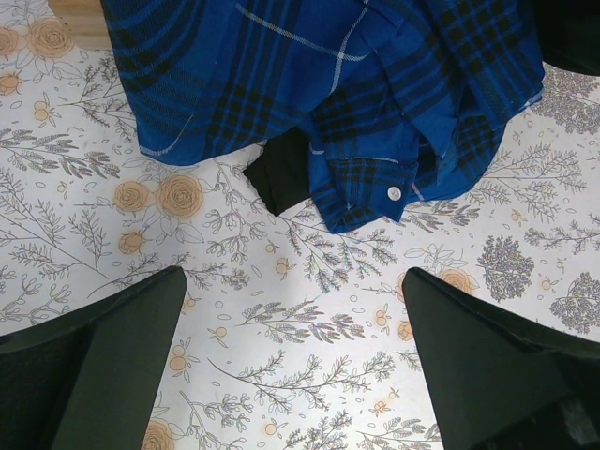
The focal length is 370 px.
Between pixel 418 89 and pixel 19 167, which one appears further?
pixel 19 167

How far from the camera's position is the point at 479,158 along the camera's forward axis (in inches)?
12.35

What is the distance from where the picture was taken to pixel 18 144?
301mm

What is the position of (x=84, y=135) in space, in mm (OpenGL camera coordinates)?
(-186, 81, -309)

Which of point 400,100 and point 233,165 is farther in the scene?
point 233,165

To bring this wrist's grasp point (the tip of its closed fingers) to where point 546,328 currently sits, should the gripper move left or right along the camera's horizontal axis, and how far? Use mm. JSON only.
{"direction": "right", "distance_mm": 62}

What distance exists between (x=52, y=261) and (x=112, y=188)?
0.075 m

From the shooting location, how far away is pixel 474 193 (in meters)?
0.354

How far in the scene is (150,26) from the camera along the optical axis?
0.422ft

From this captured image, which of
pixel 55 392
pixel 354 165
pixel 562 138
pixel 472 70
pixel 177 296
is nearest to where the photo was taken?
pixel 55 392

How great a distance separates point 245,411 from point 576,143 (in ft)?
1.377

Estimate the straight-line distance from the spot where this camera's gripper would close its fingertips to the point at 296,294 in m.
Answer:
0.171

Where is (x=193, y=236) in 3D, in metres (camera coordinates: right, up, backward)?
(-0.092, -0.005, -0.310)

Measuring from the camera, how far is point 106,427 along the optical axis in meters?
0.090

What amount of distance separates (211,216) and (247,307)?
0.275ft

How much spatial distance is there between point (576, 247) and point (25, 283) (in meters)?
0.502

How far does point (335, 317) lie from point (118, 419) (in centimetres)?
23.7

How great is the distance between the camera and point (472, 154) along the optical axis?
310mm

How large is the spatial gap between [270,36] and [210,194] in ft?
0.479

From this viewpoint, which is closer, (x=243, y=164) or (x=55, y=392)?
(x=55, y=392)

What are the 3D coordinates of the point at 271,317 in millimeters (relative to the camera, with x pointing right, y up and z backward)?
(-26, -74, -311)

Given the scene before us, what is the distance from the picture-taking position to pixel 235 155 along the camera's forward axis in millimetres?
325

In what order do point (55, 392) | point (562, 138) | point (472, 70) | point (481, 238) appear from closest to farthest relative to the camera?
point (55, 392), point (472, 70), point (481, 238), point (562, 138)

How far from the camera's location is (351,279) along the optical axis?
0.325 meters

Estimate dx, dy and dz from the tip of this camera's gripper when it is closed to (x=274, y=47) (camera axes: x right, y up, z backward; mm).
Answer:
(-13, 130, -70)

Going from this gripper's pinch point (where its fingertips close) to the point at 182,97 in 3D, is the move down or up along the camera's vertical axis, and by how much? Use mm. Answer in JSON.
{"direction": "up", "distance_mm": 82}

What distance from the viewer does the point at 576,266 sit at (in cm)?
35.8
